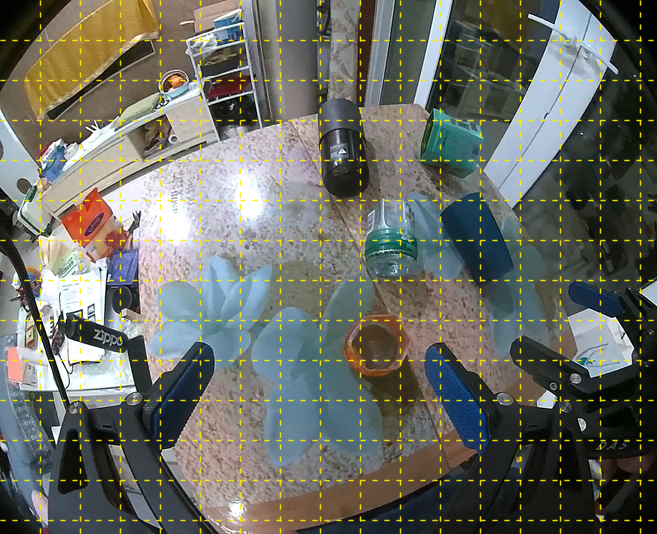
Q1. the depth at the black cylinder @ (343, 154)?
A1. 0.308 m.

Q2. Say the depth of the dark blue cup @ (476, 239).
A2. 0.280 m.

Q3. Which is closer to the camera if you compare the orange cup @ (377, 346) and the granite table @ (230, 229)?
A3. The orange cup.

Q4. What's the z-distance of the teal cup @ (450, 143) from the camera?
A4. 0.321 m.

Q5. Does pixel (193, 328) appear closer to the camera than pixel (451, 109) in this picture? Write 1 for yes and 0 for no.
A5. 1

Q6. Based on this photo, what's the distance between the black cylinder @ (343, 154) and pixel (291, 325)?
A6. 0.229 m.

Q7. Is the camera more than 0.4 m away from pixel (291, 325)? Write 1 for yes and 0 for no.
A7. 0

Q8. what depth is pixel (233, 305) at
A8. 0.300 m.

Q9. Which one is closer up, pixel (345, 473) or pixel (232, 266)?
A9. Pixel (345, 473).

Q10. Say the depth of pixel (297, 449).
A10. 0.235 m.

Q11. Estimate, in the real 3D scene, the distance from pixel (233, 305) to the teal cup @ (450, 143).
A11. 0.396 m.

